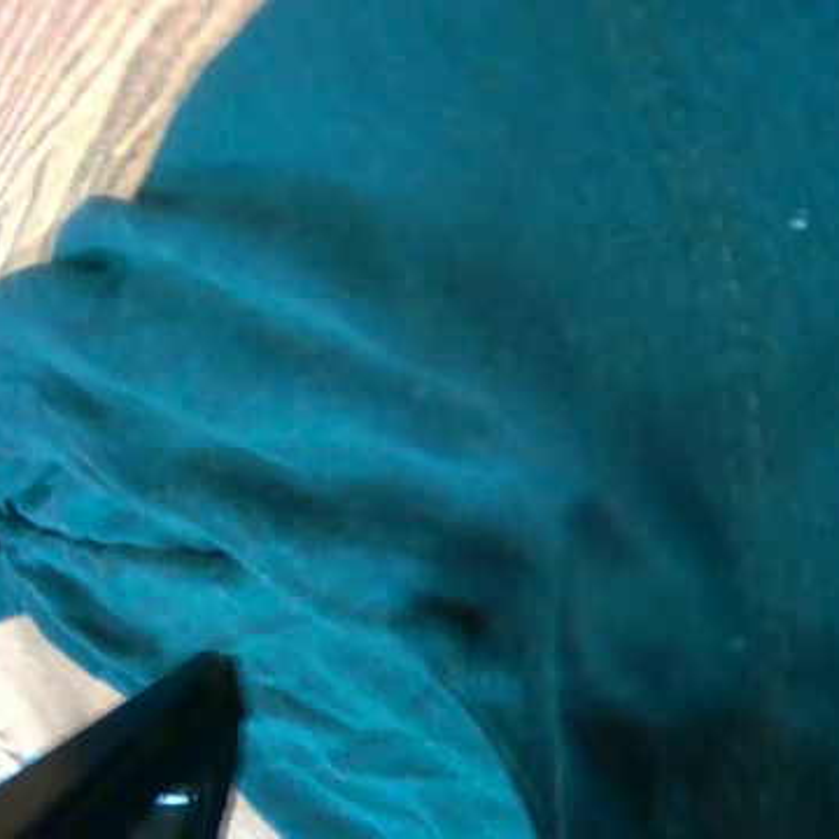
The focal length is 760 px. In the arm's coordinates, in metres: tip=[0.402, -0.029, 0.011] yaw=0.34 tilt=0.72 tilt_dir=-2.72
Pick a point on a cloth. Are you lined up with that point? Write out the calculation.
Cloth: at (464, 416)
Spot straight below the gripper: (569, 624)
Gap right in the image ≈ -0.022 m
Gap up in the image ≈ 0.025 m
Image right, in the arm's axes = (cos(yaw), sin(yaw)) = (cos(0.34), sin(0.34)) = (0.943, 0.333)
Image up, in the arm's axes = (-sin(yaw), cos(yaw)) = (-0.333, 0.943)
Move = gap right * image right + gap up * image up = -0.022 * (0.943, 0.333) + 0.025 * (-0.333, 0.943) = (-0.029, 0.016) m
Target = tip + move = (0.402, -0.029) + (-0.029, 0.016) = (0.373, -0.013) m
Length of the move = sqrt((-0.029)^2 + 0.016^2) = 0.033 m
Lined up (within 0.02 m)? 0.033 >= 0.02, so no
